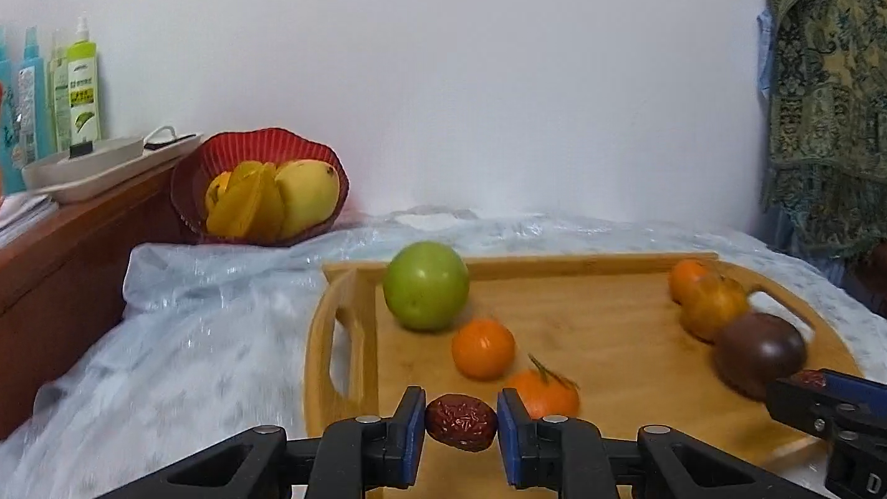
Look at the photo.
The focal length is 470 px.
which nearer the persimmon-like fruit at <482, 347> vs the red bowl	The persimmon-like fruit
the persimmon-like fruit at <482, 347> width across	3.7 cm
less depth (the dark purple fruit at <458, 420> vs the patterned fabric at <835, 169>)	The dark purple fruit
